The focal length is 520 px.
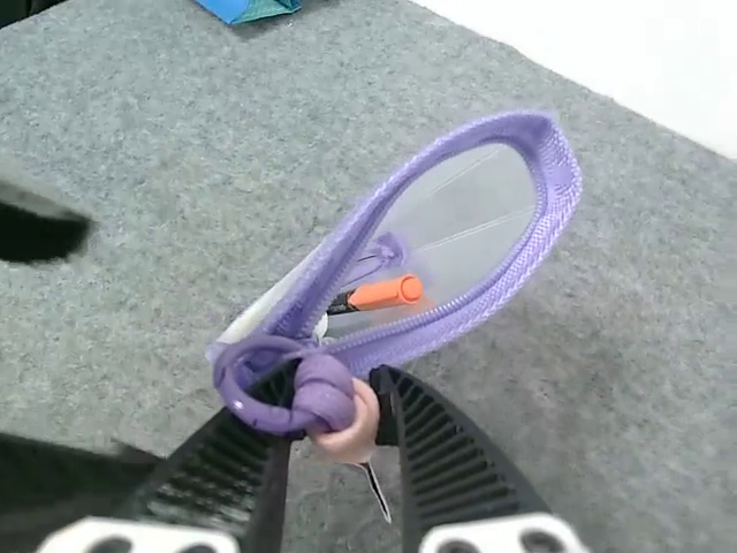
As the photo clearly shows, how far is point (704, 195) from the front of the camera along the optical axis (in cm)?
36.8

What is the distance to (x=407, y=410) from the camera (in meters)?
0.110

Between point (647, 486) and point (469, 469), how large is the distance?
24.1 cm

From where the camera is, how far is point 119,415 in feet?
0.993

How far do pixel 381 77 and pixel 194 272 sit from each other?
0.795 ft

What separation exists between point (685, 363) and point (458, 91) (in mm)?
271

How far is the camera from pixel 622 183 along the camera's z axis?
1.238ft

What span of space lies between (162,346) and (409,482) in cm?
26.4

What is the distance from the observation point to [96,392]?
0.310m

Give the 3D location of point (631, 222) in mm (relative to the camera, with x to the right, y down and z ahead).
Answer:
(184, -33, 358)

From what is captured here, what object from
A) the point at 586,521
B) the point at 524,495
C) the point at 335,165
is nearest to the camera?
the point at 524,495

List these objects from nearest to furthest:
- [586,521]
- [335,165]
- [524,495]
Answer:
[524,495], [586,521], [335,165]

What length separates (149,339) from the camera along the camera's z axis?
0.322 m

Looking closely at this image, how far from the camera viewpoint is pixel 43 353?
0.320 m

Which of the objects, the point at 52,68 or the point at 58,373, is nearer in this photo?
the point at 58,373

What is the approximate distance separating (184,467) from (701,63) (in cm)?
46.4

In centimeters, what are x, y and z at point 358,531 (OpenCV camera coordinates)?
(-0.2, 13.5, 27.2)

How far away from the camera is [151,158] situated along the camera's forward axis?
396 mm

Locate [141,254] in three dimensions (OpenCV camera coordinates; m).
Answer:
(-0.145, -0.011, 0.344)

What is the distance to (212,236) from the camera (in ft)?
1.159

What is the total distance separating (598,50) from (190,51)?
14.08 inches

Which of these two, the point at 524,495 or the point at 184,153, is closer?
the point at 524,495

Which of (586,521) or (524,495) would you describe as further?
(586,521)
